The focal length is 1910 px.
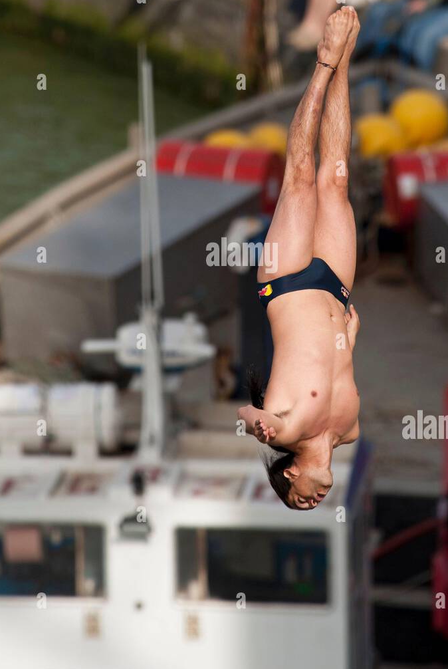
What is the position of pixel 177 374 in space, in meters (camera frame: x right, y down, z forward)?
(-0.33, 0.28, 13.57)

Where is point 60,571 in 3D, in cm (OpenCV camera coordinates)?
(-111, 161, 1307)

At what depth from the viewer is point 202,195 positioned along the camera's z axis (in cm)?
2133

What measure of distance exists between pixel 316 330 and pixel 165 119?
105ft

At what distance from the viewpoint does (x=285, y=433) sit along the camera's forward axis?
6227mm

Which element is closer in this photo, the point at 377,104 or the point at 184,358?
the point at 184,358

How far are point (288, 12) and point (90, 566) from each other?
20038mm

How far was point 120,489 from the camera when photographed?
12.7 m

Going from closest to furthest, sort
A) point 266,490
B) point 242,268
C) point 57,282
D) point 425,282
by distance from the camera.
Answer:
point 266,490
point 242,268
point 57,282
point 425,282

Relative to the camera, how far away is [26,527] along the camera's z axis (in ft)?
42.3

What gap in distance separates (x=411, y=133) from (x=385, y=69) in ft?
8.54

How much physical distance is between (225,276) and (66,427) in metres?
6.87

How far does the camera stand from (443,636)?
16303mm

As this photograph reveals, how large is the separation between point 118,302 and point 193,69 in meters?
20.4

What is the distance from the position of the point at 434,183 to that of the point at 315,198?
16.4 m

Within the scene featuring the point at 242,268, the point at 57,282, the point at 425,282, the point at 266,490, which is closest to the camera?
the point at 266,490

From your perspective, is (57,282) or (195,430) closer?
(195,430)

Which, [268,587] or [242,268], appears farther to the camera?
[242,268]

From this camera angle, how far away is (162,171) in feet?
74.1

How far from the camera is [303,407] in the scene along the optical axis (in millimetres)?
6213

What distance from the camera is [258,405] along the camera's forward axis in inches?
248

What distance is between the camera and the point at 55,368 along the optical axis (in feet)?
59.1

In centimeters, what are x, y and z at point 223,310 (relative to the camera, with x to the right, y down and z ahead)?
(0, -24, 1980)
